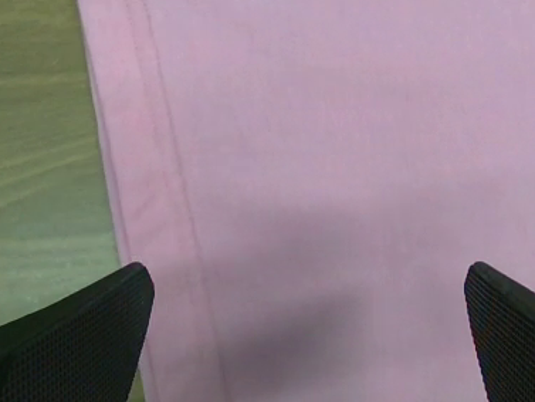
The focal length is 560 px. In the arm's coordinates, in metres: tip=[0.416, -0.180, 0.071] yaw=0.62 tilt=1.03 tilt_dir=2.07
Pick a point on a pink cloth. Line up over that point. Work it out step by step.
Pink cloth: pixel (345, 115)
Spot straight below the gripper: (283, 280)
Error right in the picture ≈ 0.023 m
Error up in the picture ≈ 0.061 m
Picture right, in the arm's axes = (cos(yaw), sin(yaw)) = (cos(0.62), sin(0.62)) = (0.814, 0.581)
Picture up, in the arm's axes = (-sin(yaw), cos(yaw)) = (-0.581, 0.814)
Move = error right × picture right + error up × picture up = 0.023 × (0.814, 0.581) + 0.061 × (-0.581, 0.814) = (-0.017, 0.063) m
New position = tip + move = (0.416, -0.180) + (-0.017, 0.063) = (0.399, -0.117) m
Distance to move = √((-0.017)² + 0.063²) = 0.065 m
Lined up already (within 0.02 m)? 0.065 ≥ 0.02, so no
